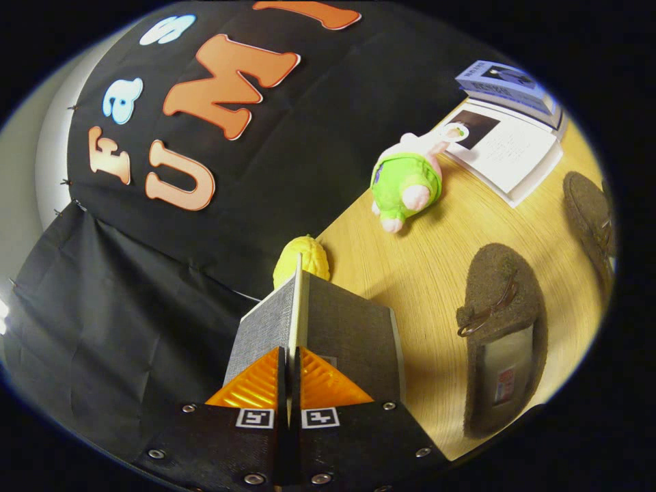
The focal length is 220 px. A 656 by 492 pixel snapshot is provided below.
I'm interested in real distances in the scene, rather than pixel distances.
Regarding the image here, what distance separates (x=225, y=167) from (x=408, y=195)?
0.581 meters

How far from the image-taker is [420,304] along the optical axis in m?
0.286

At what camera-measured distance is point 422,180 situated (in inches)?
11.10

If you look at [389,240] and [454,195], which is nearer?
[454,195]

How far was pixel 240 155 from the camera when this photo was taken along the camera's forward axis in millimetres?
591

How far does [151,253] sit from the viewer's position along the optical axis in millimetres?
847

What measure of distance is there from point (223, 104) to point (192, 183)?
0.351 metres

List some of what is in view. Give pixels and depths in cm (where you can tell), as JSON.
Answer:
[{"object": "grey storage box", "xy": [352, 335], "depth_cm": 21.0}, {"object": "storage box lid", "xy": [297, 307]}, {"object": "desk", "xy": [421, 273], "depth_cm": 31.7}, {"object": "yellow toy", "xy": [309, 256], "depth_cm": 48.8}]

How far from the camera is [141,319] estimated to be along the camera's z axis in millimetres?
668

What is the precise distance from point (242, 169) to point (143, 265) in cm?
74.9

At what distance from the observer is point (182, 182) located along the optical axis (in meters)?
0.651

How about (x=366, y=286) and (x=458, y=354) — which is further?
(x=366, y=286)

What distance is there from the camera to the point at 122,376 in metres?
0.452

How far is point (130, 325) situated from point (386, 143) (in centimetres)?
123.5

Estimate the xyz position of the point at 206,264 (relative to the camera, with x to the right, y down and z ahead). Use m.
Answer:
(-0.593, 0.099, 0.979)

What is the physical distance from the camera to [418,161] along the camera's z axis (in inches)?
11.41

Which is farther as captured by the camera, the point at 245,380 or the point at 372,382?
the point at 372,382

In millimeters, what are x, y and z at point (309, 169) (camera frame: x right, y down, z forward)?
(-49, -263, 633)
